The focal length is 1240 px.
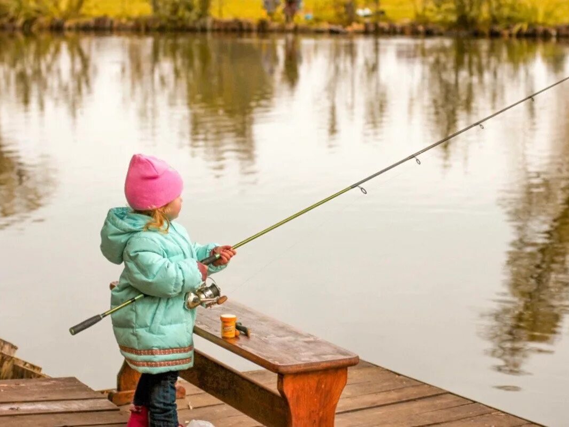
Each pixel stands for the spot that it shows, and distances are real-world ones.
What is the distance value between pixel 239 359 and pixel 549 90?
15180 millimetres

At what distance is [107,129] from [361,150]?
3571mm

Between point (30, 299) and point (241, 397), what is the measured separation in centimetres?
327

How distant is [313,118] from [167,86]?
5143 mm

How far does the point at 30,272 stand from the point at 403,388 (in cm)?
360

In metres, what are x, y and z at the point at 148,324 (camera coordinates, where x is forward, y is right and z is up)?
(4.07, -0.45, -0.37)

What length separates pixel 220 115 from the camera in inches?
650

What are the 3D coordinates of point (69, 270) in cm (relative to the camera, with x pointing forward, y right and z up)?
(807, -140, -37)

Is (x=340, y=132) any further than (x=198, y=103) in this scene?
No

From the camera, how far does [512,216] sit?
9893 millimetres

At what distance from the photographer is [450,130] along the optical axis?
596 inches

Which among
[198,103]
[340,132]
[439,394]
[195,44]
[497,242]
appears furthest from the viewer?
[195,44]

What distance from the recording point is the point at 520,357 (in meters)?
6.25

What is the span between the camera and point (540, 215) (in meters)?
9.90

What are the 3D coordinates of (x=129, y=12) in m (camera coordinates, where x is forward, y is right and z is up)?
(40.70, -5.08, 6.60)

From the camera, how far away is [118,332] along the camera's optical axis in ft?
13.5

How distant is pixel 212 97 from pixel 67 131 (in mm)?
3997

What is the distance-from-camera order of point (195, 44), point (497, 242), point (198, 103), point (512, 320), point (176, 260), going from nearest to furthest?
point (176, 260) → point (512, 320) → point (497, 242) → point (198, 103) → point (195, 44)

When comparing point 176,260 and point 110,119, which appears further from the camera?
point 110,119

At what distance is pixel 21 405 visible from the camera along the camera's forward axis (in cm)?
471

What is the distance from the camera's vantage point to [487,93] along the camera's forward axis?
63.7 feet

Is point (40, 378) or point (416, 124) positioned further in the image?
point (416, 124)

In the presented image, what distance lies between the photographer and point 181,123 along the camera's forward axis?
15.8 m
